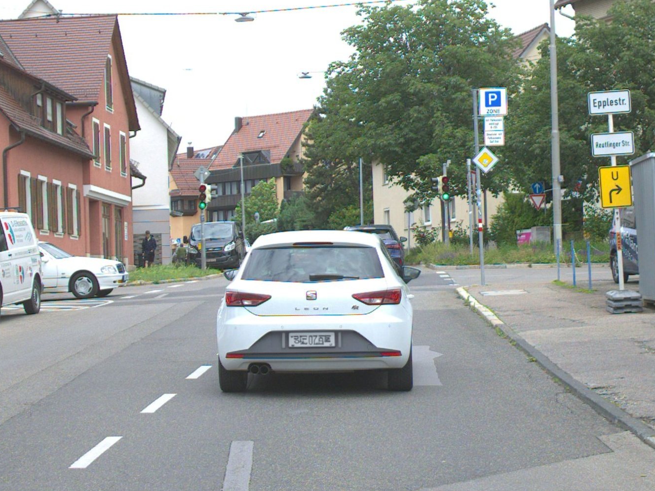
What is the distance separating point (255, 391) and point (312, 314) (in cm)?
141

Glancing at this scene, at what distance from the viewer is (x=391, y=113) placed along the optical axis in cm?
6505

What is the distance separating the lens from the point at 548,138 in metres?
53.7

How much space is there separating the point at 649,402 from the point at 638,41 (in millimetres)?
42697

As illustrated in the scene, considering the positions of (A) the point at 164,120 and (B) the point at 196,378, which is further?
(A) the point at 164,120

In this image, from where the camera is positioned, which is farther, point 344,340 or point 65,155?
point 65,155

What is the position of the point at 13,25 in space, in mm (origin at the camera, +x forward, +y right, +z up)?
(61919, -11539, 8015)

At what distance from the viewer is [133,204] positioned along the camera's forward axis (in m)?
63.7

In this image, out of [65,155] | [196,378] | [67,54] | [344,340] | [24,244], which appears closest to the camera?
[344,340]

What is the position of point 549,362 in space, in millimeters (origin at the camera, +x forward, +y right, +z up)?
(17932, 2346, -1230)

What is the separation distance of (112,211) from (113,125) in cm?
312

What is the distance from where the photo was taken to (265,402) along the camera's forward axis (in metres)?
14.5

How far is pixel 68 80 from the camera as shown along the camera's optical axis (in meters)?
54.3

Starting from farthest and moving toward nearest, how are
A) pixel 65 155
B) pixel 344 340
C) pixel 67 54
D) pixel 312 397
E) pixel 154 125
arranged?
pixel 154 125 > pixel 67 54 > pixel 65 155 > pixel 312 397 > pixel 344 340

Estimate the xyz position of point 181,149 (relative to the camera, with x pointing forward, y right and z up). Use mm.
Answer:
(77500, -6709, 4385)

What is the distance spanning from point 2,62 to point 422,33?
21179 millimetres

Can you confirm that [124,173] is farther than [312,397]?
Yes

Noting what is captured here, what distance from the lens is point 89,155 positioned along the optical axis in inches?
2232

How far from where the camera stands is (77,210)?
5469cm

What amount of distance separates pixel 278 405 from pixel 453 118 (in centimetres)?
4896

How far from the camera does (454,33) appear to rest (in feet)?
214

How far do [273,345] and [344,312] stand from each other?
0.65 metres

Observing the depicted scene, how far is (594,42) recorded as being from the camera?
56.1 m
